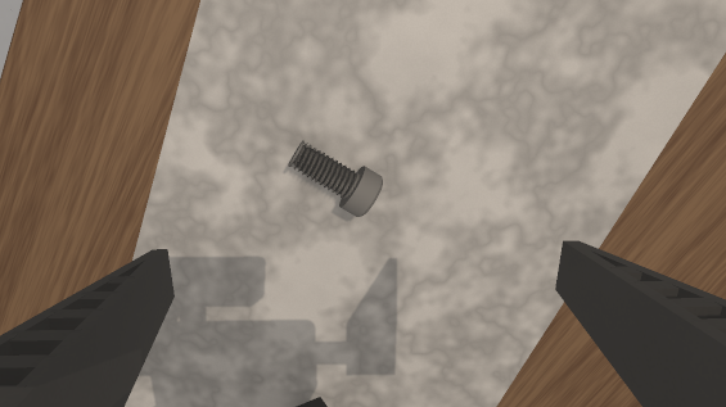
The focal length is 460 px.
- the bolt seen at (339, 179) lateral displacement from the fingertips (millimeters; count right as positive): -3
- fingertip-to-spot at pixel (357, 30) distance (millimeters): 137
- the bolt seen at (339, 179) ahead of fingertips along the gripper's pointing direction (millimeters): 102
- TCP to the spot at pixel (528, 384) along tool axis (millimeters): 118
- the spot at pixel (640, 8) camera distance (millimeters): 215
